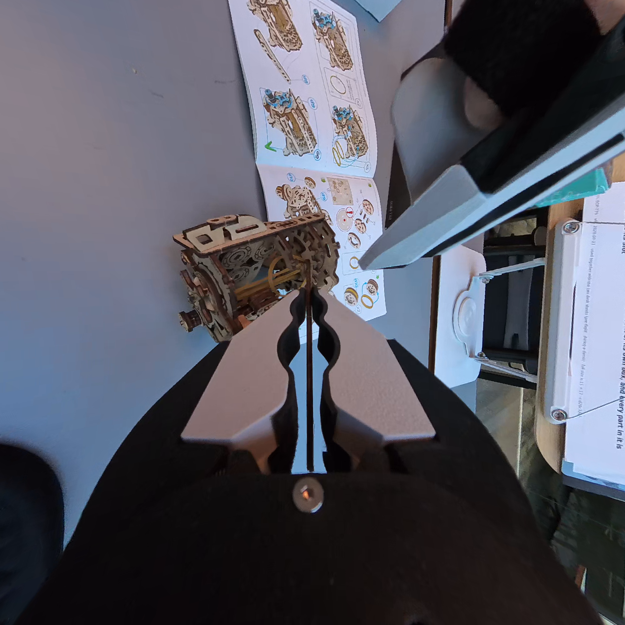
how far away is pixel x=514, y=300 from the camera in this shot
In inches, please.
=> Roughly 44.5 inches
I'm wondering how far pixel x=586, y=128 is from pixel x=363, y=284. In inches, please.
=> Roughly 8.9 inches
Can you estimate how far pixel x=624, y=396 is from pixel x=514, y=300 (inches)?
=> Roughly 41.6 inches
From where this photo was taken, how far away is pixel x=13, y=3 (inches)?
=> Roughly 5.0 inches
